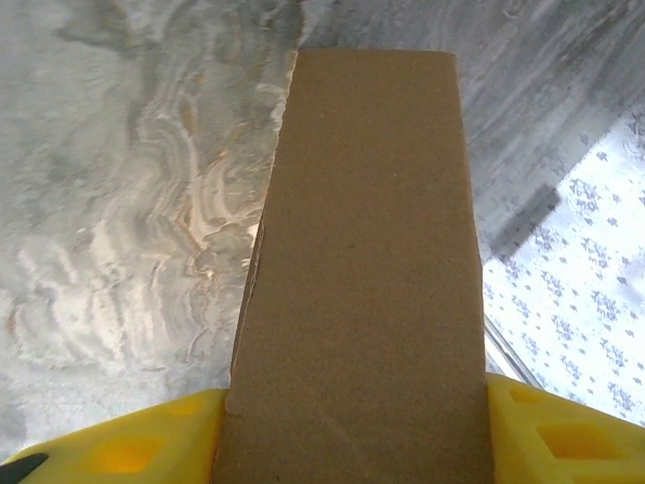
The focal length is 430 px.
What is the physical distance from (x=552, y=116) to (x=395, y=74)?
0.26 metres

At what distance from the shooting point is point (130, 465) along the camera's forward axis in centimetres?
7.2

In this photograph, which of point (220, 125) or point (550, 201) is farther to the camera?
point (550, 201)

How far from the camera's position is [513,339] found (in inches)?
33.03

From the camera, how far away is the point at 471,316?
0.275 ft

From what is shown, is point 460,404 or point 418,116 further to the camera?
point 418,116

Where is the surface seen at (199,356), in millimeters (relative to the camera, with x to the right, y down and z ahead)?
(-94, 88, 327)

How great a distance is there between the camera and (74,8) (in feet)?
0.31

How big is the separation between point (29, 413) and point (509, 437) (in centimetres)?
27.8

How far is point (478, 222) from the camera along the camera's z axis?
0.48m

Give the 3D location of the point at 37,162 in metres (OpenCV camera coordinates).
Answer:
(-0.080, -0.022, 0.121)

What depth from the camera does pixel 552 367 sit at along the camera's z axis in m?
0.77

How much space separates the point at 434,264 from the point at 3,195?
12.1 centimetres

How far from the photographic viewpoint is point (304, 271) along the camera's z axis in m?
0.09

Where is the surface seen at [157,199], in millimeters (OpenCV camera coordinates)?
(-61, -16, 160)

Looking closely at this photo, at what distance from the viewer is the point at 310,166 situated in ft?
0.34

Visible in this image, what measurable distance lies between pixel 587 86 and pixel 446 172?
0.940ft

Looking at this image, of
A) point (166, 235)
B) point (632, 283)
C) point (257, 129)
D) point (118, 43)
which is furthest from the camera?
point (632, 283)

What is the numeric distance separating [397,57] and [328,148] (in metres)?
0.04

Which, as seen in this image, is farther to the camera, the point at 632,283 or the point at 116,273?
the point at 632,283

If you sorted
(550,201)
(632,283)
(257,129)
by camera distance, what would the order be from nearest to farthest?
(257,129) → (632,283) → (550,201)

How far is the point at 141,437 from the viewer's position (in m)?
0.07

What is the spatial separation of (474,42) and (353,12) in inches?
3.08
